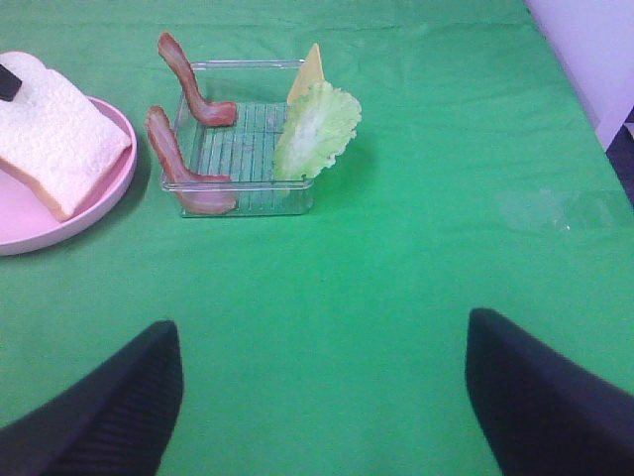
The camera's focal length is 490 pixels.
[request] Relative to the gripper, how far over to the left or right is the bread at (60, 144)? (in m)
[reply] left by 0.230
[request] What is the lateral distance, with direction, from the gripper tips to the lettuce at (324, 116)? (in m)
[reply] right by 0.014
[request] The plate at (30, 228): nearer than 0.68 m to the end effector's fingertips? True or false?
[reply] True.
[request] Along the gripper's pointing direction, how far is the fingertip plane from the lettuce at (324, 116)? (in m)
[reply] 0.354
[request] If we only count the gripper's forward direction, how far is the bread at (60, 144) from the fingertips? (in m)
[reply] 0.362
